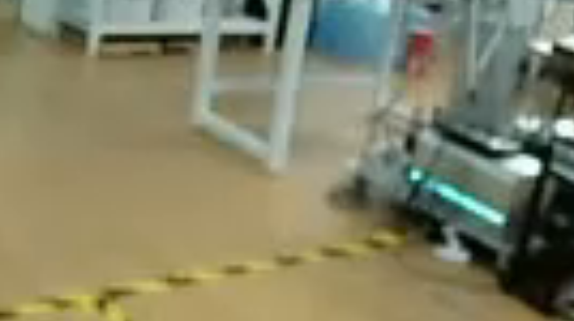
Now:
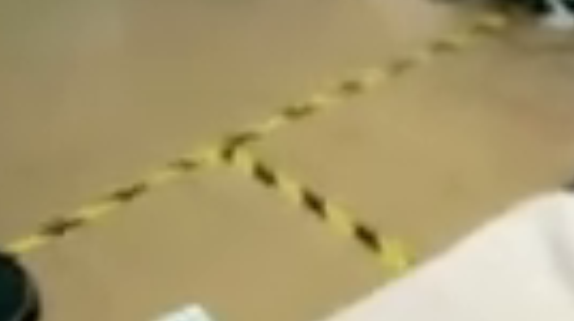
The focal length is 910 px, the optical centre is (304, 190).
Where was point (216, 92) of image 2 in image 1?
[102, 239]
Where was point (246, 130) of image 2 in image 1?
[124, 285]
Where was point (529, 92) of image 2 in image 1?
[409, 316]
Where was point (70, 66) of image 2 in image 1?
out of view
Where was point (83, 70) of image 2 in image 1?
out of view
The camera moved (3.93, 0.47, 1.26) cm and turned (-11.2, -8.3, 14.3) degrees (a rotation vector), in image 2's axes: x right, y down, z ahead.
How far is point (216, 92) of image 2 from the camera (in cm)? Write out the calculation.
Same point in image 1: (102, 239)
Lens distortion: small
Corrected for the turn = (102, 239) rotated by (11.2, 8.3, -14.3) degrees = (231, 94)
Shift in x = 231 − 216 = 15 px
Pixels from centre = 231 − 304 = -73 px
Depth = (focal length × move right − pixels from centre × move ahead) ÷ shift = (910 × 3.93 − (-73) × 1.26) ÷ 15 = (3576.3 − (-91.98)) ÷ 15 = 3668.28 ÷ 15 = 244.6 cm
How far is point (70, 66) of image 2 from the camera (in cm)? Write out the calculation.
Same point in image 1: out of view, so can't triangulate
Depth ≈ 270.4 cm
